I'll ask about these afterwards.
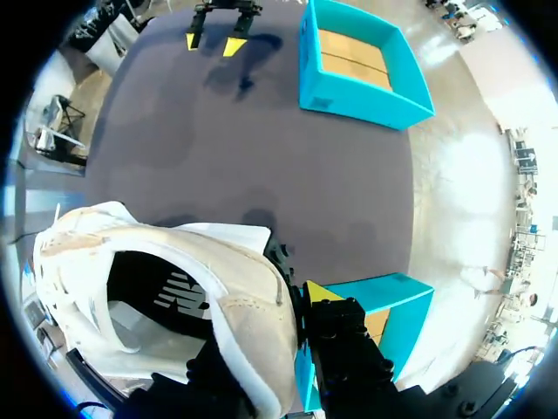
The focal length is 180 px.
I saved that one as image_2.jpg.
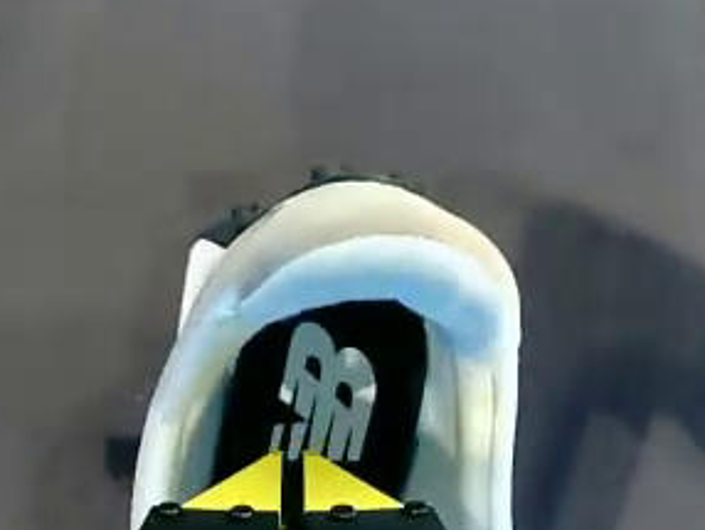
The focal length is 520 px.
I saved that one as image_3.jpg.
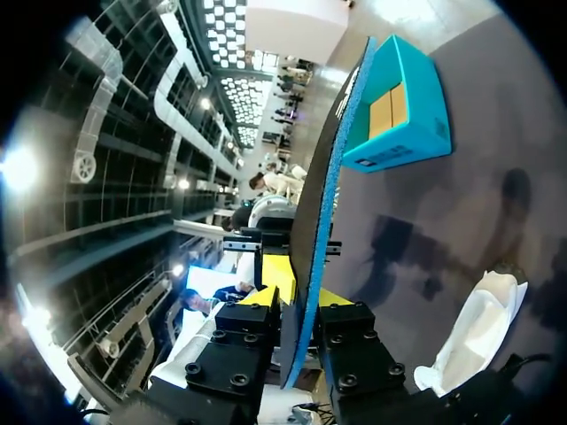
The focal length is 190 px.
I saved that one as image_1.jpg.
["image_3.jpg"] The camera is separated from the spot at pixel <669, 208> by 24 cm.
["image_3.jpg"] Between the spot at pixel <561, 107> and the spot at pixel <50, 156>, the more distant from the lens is the spot at pixel <561, 107>.
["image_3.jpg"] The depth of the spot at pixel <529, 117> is 22 cm.
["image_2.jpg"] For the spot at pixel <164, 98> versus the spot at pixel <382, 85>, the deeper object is the spot at pixel <382, 85>.
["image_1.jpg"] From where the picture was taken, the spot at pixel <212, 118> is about 645 cm away.
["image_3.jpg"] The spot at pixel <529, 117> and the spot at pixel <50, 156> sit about 21 cm from each other.
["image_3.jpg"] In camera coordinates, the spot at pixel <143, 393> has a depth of 18 cm.
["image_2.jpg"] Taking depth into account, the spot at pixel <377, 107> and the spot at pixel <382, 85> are 19 cm apart.
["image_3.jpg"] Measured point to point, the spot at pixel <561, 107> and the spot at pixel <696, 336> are 14 cm apart.
